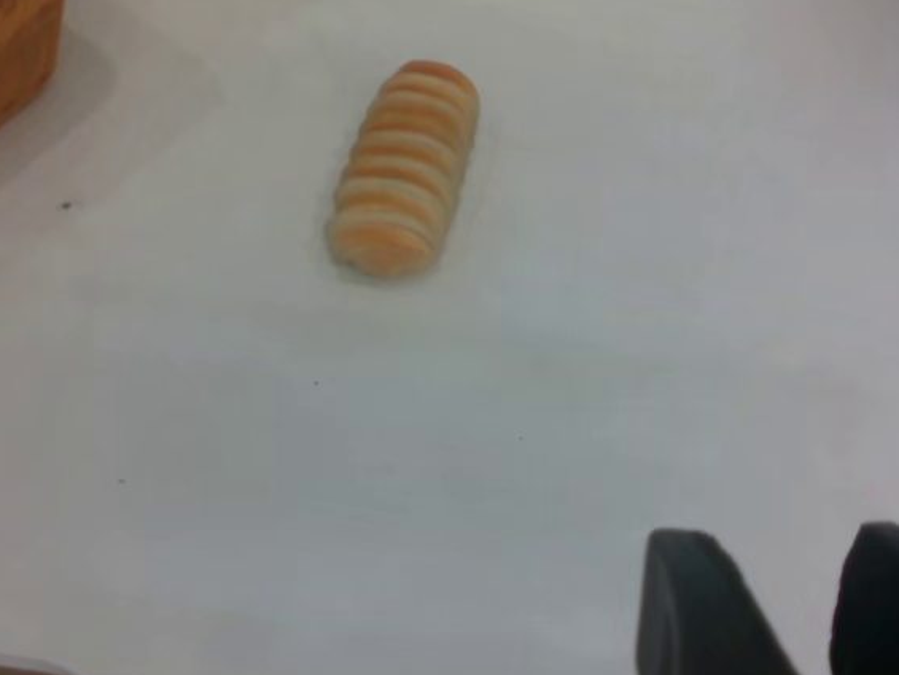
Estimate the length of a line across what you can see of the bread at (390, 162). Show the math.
True span ≈ 6.1 cm
Edges: (353, 149), (459, 188)
Span in the image = √((459 − 353)² + (188 − 149)²) = 113 px
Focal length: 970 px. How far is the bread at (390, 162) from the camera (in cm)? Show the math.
Distance from the camera = focal length × true span / span in the image = 970 × 6.1 / 113 = 52.4 cm
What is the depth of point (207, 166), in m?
0.544
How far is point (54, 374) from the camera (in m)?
0.473
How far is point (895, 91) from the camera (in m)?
0.614
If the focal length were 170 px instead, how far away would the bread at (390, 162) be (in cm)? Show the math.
Distance from the camera = focal length × true span / span in the image = 170 × 6.1 / 113 = 9.2 cm
